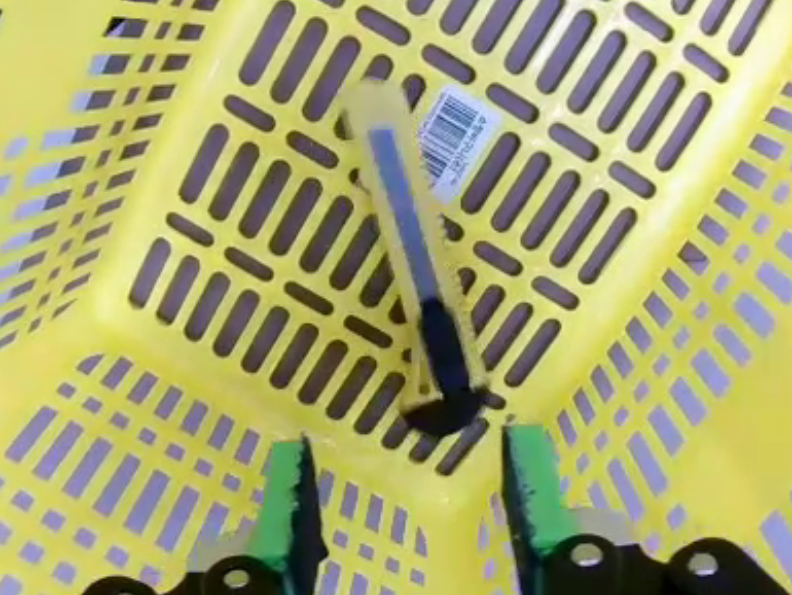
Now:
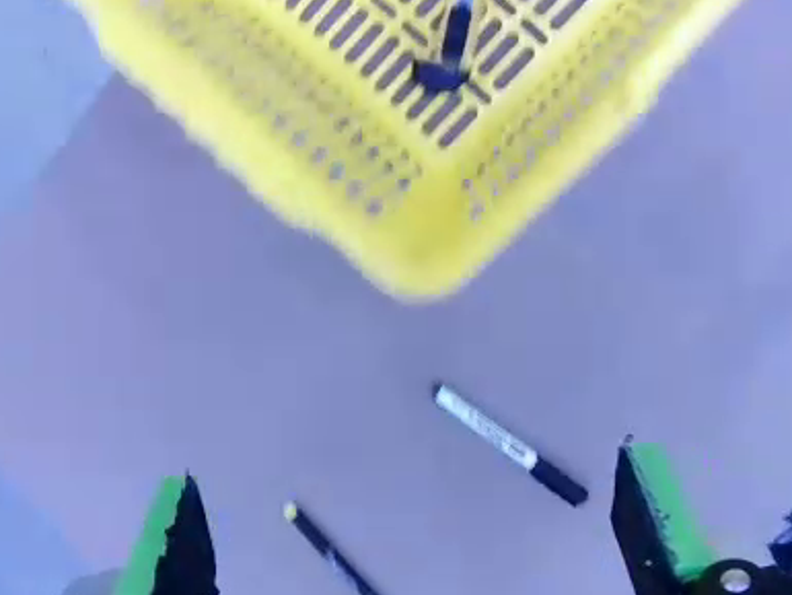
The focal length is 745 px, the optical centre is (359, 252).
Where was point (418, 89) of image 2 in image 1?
[393, 411]
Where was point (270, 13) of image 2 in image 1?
[139, 333]
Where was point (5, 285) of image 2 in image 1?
out of view
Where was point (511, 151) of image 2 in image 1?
out of view
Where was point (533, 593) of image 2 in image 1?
out of view
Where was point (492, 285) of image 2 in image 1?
hidden
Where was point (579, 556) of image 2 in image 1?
out of view
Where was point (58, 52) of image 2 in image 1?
out of view
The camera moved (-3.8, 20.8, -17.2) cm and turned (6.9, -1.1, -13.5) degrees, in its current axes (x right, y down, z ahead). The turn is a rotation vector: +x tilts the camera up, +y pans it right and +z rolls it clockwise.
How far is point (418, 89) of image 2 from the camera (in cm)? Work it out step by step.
In image 1: (393, 411)
Lens distortion: small
Without the rotation = (393, 411) rotated by (-6.9, 1.1, 13.5) degrees = (358, 513)
Disparity in y = 513 - 89 = 424 px
Pixels from centre = 513 - 252 = 261 px
Depth = (focal length * move down - pixels from centre * move ahead) / disparity = (745 * 20.8 - 261 * (-17.2)) / 424 = (15496 - (-4489.2)) / 424 = 19985.2 / 424 = 47.1 cm
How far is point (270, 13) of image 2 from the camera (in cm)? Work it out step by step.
In image 1: (139, 333)
Lens distortion: too large to triangulate
Depth by eye ~ 47.4 cm
